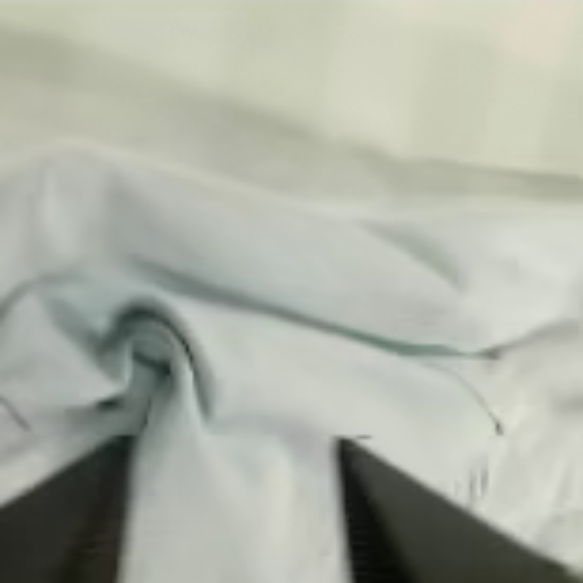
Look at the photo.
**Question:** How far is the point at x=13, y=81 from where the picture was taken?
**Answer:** 7.6 in.

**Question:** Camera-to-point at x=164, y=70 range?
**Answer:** 8.7 in.

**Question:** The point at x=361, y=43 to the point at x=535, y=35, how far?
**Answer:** 3.5 in.

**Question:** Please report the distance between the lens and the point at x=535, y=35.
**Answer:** 12.9 in.

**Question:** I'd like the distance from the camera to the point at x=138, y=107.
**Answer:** 8.6 in.

